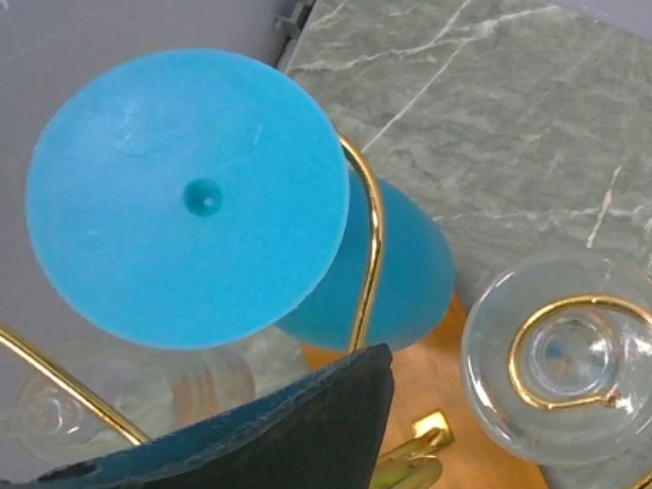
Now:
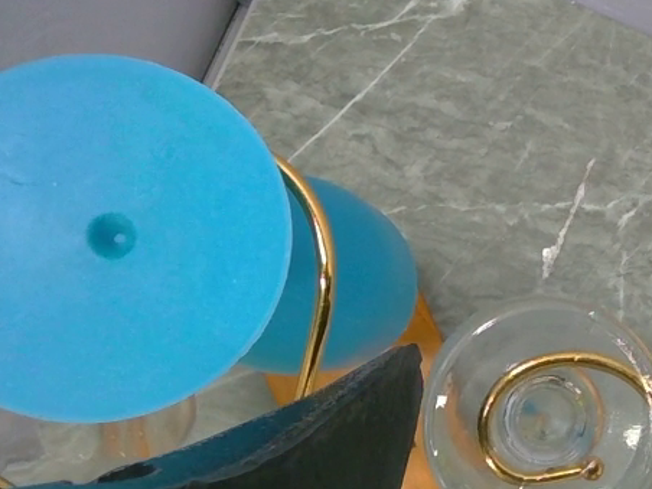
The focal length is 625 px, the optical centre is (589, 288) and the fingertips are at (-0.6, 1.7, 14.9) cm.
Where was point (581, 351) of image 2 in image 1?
[598, 294]
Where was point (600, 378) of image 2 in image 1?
[617, 320]
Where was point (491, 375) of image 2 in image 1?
[519, 317]
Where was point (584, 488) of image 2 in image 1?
[604, 413]
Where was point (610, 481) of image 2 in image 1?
[628, 407]
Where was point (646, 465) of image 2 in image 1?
out of view
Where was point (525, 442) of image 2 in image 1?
[551, 376]
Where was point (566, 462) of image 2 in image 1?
[587, 392]
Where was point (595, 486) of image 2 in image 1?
[614, 412]
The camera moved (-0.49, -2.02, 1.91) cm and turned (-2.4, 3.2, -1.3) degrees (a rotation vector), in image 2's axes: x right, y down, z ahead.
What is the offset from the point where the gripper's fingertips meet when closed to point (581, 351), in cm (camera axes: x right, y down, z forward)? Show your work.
Same point in image 1: (598, 294)
Lens distortion: small
With the camera's turn undone = (598, 294) rotated by (2.4, -3.2, 1.3) degrees = (563, 268)
Disparity in y = 268 − 351 = -83 px
Pixels from centre = 268 − 288 = -20 px
Depth = (focal length × move down − pixels from centre × move ahead) / disparity = (625 × (-2.02) − (-20) × 1.91) / (-83) = (-1262.5 − (-38.2)) / (-83) = -1224.3 / (-83) = 14.8 cm
Right of the camera = (x − centre x) × depth / focal length = (581 − 589) × 14.8 / 625 = -0.2 cm
Down from the camera = (y − centre y) × depth / focal length = (351 − 288) × 14.8 / 625 = 1.5 cm
Offset = (right, down, depth) − fingertips = (-0.2, 1.5, 14.8) − (-0.6, 1.7, 14.9) = (0.4, -0.2, -0.1) cm
Is that point where the fingertips would close? yes
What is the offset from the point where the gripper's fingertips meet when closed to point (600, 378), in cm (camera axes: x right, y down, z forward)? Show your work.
Same point in image 1: (617, 320)
Lens distortion: small
With the camera's turn undone = (617, 320) rotated by (2.4, -3.2, 1.3) degrees = (582, 294)
Disparity in y = 294 − 378 = -84 px
Pixels from centre = 294 − 288 = 6 px
Depth = (focal length × move down − pixels from centre × move ahead) / disparity = (625 × (-2.02) − 6 × 1.91) / (-84) = (-1262.5 − 11.46) / (-84) = -1273.96 / (-84) = 15.2 cm
Right of the camera = (x − centre x) × depth / focal length = (600 − 589) × 15.2 / 625 = 0.3 cm
Down from the camera = (y − centre y) × depth / focal length = (378 − 288) × 15.2 / 625 = 2.2 cm
Offset = (right, down, depth) − fingertips = (0.3, 2.2, 15.2) − (-0.6, 1.7, 14.9) = (0.9, 0.5, 0.3) cm
Is that point where the fingertips would close? yes
